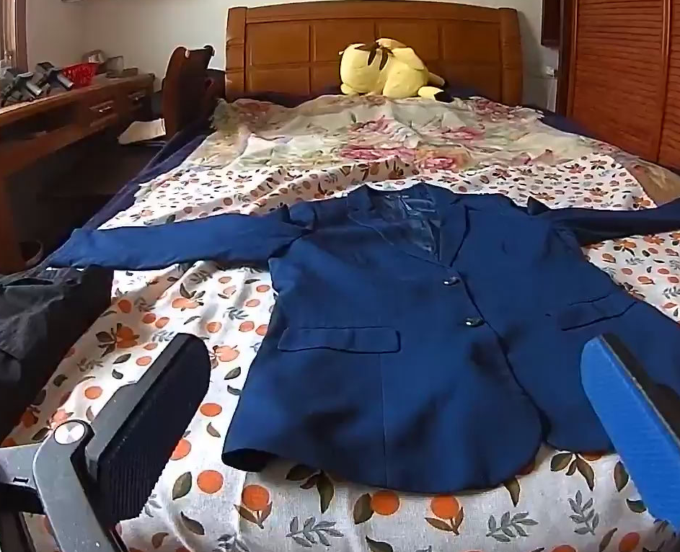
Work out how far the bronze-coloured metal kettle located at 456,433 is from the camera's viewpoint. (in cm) not in this picture
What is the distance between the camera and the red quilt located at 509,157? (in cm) no red quilt visible
